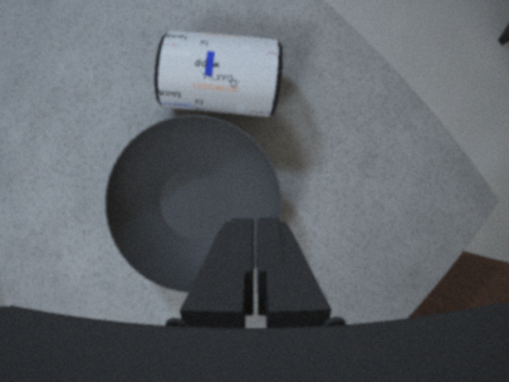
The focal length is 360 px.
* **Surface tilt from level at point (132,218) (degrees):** 45
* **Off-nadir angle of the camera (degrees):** 4
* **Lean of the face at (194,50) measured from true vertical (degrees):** 79
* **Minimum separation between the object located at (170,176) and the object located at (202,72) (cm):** 1.0
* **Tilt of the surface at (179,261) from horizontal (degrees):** 42
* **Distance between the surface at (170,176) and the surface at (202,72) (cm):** 11.6
